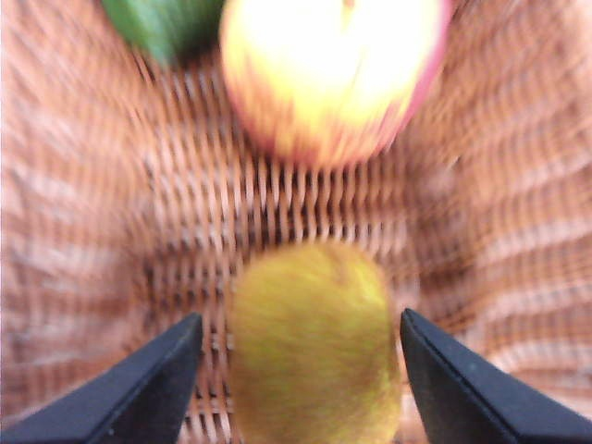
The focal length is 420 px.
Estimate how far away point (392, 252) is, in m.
0.174
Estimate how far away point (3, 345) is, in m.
0.110
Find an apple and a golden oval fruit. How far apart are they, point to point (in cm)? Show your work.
Apple: pixel (333, 75), depth ≈ 11.7 cm
Golden oval fruit: pixel (314, 343), depth ≈ 11.7 cm
Gap across the image ≈ 7.5 cm
Depth gap = 11.7 − 11.7 = 0.0 cm
Straight-line distance = √(gap across the image² + depth gap²) = √(7.5² + 0.0²) = 7.5 cm
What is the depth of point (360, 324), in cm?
11.9
